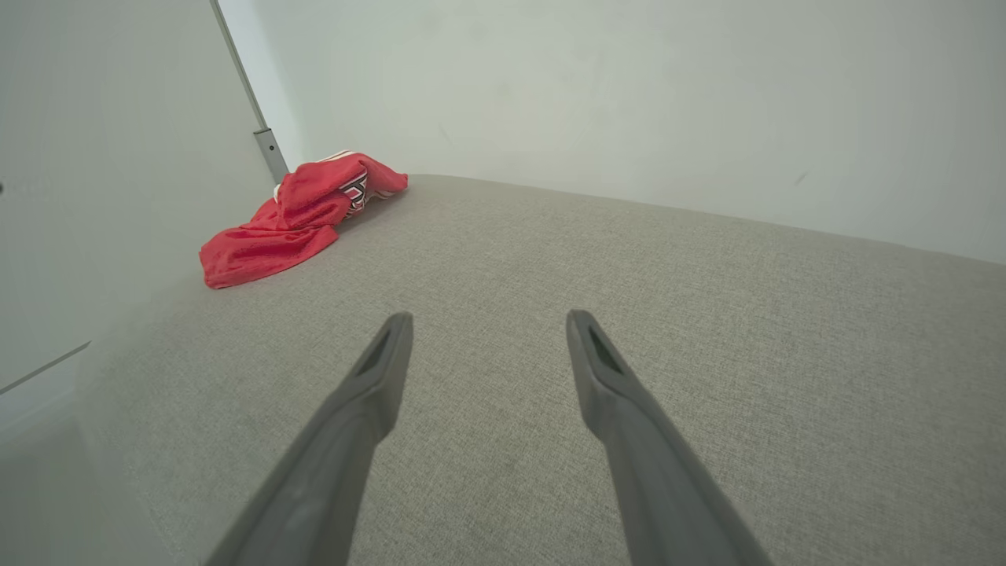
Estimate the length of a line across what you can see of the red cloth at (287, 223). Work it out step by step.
Physical size: about 21.7 cm
Edges: (206, 284), (374, 160)
Apparent size = sqrt((374 - 206)^2 + (284 - 160)^2) = 209 px
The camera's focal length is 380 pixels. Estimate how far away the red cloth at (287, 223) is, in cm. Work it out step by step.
Distance from the camera = focal length * physical size / apparent size = 380 * 21.7 / 209 = 39.5 cm
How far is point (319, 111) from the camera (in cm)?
93.9
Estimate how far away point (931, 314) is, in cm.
22.8
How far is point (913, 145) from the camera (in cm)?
38.4
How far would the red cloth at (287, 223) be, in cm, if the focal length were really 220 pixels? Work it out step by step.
Distance from the camera = focal length * physical size / apparent size = 220 * 21.7 / 209 = 22.8 cm
